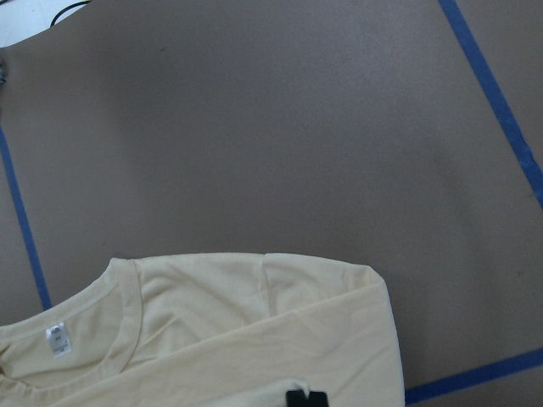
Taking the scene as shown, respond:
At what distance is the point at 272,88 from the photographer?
30.8cm

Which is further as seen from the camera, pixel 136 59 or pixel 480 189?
pixel 136 59

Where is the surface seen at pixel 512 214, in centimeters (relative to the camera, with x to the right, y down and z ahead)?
(15.8, 0.8, 25.8)

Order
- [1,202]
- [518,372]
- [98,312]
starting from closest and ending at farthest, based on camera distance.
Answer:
[518,372], [98,312], [1,202]

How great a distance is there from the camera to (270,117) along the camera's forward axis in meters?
0.307

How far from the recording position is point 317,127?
0.296 meters

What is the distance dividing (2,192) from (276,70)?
0.926ft

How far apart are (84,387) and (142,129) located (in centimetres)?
22.3

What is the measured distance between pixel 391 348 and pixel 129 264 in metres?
0.214

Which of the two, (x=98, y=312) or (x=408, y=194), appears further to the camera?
(x=98, y=312)

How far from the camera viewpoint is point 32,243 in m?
0.358

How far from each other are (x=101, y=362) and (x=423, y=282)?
26.4 cm

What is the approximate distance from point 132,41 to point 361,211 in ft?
0.813

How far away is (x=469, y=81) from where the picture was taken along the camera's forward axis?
0.271 metres

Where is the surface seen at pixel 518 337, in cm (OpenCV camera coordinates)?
(15.9, 8.8, 25.2)

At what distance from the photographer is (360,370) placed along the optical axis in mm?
274

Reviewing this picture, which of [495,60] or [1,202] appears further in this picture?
[1,202]

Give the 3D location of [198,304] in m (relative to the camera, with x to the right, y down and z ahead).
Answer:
(-0.058, 0.080, 0.308)

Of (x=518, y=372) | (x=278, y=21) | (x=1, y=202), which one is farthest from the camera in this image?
(x=1, y=202)

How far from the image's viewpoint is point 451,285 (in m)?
0.265

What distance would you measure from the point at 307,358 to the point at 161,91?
0.244 meters

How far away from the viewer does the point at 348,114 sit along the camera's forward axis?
0.291 metres

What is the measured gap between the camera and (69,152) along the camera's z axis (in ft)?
1.165
